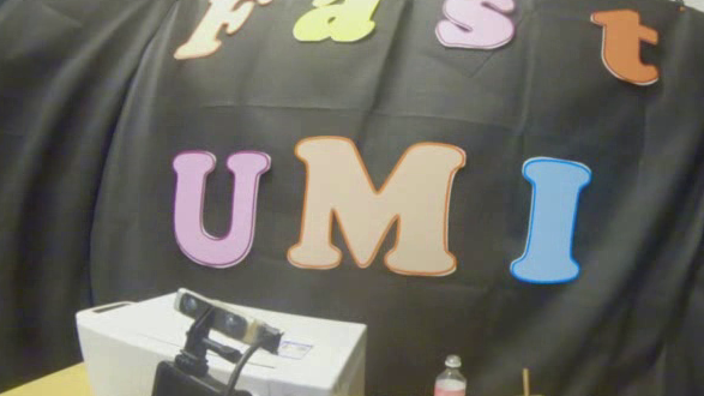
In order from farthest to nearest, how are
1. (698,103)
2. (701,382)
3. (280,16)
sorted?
(280,16)
(698,103)
(701,382)

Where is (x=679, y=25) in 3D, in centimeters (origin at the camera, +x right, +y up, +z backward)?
(77.7, 58.2, -64.4)

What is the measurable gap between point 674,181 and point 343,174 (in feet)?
2.412

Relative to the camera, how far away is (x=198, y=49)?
0.977 metres

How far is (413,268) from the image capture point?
778 mm

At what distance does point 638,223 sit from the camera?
2.143 feet

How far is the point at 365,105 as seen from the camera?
0.832 metres

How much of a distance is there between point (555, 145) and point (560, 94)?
0.138 meters

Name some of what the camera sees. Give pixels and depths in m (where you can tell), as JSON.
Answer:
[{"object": "microwave", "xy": [232, 367]}, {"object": "stick", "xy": [527, 388], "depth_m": 0.598}]

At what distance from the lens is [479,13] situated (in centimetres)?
80.3

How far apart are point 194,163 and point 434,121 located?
593mm

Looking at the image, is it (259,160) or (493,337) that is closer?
(493,337)

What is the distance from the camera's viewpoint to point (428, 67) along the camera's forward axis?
2.672 feet

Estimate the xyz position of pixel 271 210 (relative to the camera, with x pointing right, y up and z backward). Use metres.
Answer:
(-0.185, -0.027, -0.861)

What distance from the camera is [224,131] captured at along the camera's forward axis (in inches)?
35.79

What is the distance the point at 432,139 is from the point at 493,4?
0.438 m

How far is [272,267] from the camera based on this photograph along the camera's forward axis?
85.1cm

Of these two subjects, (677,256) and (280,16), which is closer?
(677,256)
